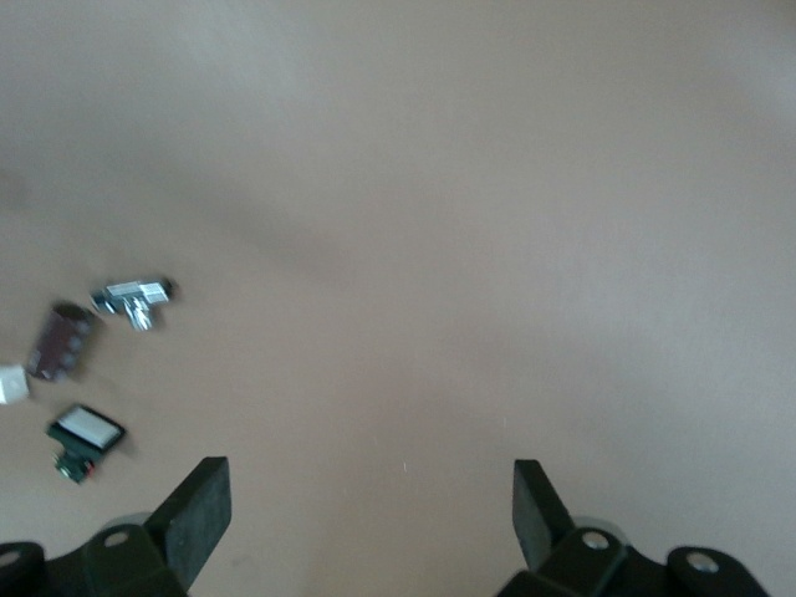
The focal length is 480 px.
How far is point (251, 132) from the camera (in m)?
0.37
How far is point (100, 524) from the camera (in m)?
0.45
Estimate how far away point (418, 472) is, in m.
0.43
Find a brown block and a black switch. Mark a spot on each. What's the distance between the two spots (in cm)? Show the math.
Brown block: at (61, 342), depth ≈ 38.6 cm
Black switch: at (86, 435), depth ≈ 39.9 cm
Gap in the image plane ≈ 8.0 cm
Depth gap = 39.9 - 38.6 = 1.3 cm
Straight-line distance = sqrt(gap in the image plane^2 + depth gap^2) = sqrt(8.0^2 + 1.3^2) = 8.1 cm
